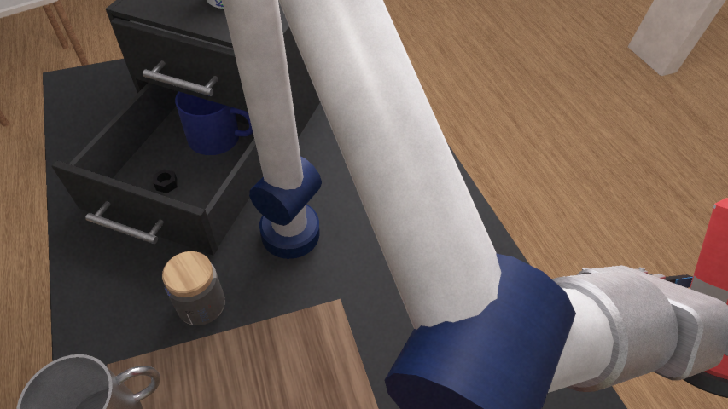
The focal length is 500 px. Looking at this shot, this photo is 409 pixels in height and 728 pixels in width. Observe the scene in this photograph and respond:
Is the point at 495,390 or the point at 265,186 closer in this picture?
the point at 495,390

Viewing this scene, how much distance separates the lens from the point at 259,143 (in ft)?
1.91

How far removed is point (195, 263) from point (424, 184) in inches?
18.06

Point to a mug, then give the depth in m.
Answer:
(210, 127), 0.788 m

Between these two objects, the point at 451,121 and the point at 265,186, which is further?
the point at 451,121

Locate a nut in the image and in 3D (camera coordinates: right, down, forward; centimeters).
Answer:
(162,177), at (-32.0, -4.3, 79.2)

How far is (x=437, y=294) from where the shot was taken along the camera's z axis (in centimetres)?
22.4

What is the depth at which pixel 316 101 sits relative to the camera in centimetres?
92.5

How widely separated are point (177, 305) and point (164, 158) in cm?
30.6

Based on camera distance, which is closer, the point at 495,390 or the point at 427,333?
the point at 495,390

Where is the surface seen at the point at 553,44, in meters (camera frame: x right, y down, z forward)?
(0.999, -0.844, 2.649)

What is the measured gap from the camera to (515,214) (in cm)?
194.2

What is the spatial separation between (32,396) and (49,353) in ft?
3.92

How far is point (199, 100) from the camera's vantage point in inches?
33.18

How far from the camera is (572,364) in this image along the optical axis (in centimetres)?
24.1

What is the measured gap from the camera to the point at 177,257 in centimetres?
61.8

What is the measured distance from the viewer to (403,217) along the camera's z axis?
230mm

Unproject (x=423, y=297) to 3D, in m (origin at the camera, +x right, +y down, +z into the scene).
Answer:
(0.027, 0.043, 0.228)

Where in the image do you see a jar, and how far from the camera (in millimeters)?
(194, 288), 594 millimeters

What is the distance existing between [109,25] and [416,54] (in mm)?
1553
